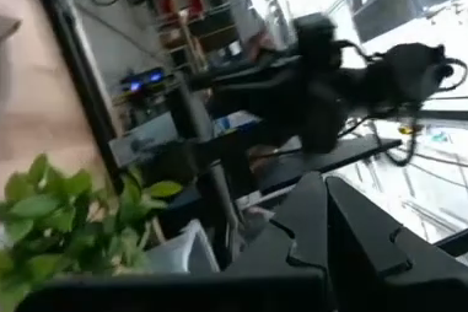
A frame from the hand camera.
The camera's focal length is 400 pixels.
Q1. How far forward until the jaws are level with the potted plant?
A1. 153 mm

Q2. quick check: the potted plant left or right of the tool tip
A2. Left

